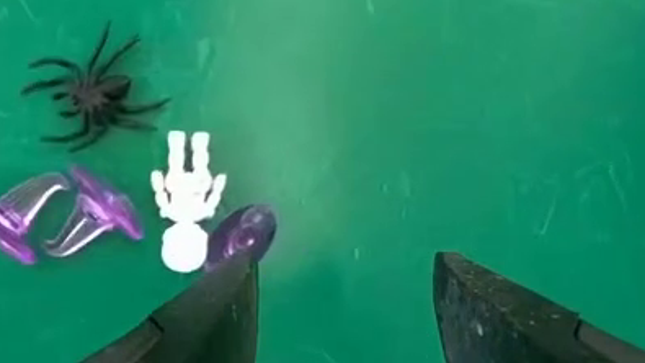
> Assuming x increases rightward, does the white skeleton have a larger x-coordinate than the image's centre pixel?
No.
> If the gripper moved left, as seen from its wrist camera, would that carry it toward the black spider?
Yes.
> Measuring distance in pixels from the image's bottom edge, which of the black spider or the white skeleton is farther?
The black spider.
